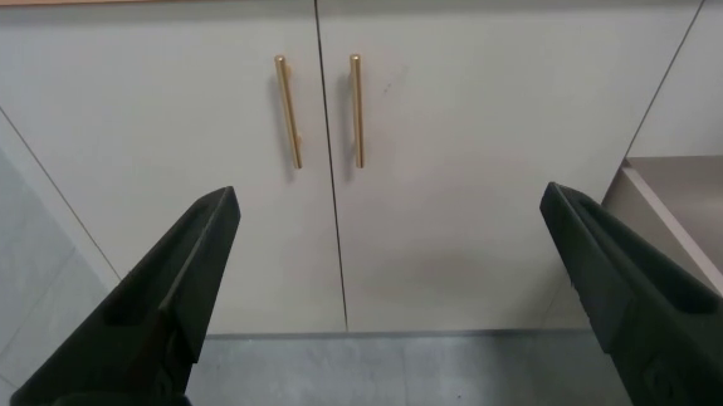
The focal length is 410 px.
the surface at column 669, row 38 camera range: 44.2 cm.
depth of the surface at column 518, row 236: 65.1 cm.
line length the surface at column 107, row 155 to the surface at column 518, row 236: 59.7 cm.
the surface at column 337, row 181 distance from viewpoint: 56.4 cm.
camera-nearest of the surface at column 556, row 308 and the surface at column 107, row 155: The surface at column 107, row 155.
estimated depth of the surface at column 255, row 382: 84.1 cm.
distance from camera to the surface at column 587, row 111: 50.2 cm.
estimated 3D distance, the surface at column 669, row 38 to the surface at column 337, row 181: 40.9 cm.
